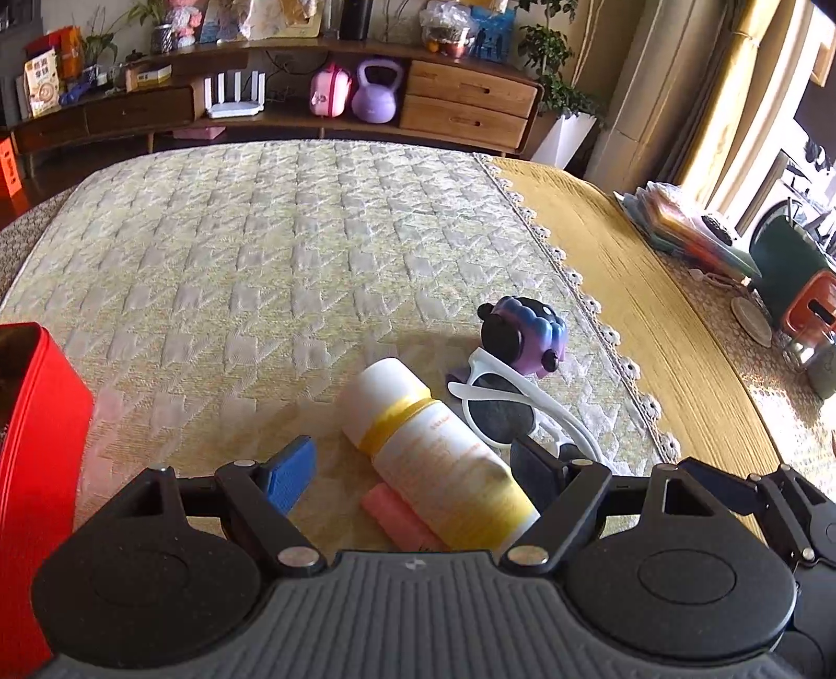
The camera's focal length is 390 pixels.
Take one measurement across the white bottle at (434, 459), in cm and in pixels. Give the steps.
Real span ≈ 4.1 cm
Edge pixels: (399, 493), (468, 427)
Apparent span = √((468 - 399)² + (493 - 427)²) = 95 px
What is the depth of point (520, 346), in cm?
21.3
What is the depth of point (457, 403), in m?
0.224
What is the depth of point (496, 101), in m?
1.255
